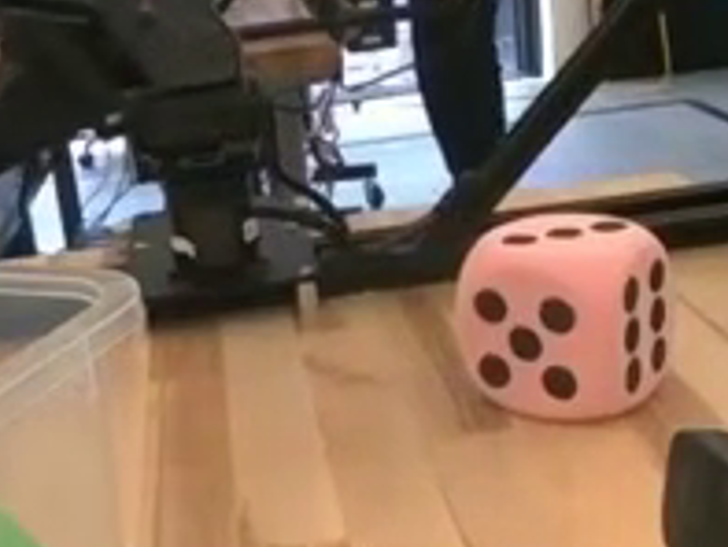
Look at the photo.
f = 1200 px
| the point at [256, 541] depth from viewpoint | 491 mm |
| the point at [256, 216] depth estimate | 774 mm |
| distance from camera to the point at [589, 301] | 548 mm |
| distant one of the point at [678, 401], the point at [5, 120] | The point at [678, 401] |
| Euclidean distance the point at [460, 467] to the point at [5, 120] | 247 mm |
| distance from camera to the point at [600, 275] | 550 mm |
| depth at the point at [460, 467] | 538 mm |
